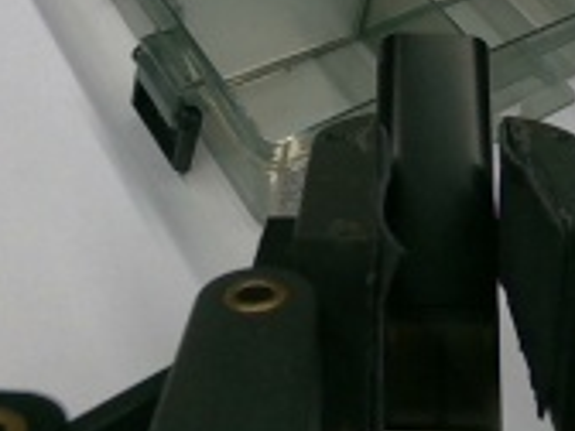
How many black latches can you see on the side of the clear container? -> There is one black latch on the container.
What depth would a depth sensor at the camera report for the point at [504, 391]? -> The camera is 18.5 centimeters from the point at [504, 391].
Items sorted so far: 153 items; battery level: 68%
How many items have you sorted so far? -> I have sorted 153 items so far.
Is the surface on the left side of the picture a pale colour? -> Yes, it is pale.
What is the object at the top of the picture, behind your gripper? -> It is a clear plastic container with dividers.
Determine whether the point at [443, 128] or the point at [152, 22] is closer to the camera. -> The point at [443, 128] is in front.
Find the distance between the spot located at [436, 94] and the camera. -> It's roughly 9.4 centimeters from the lens.
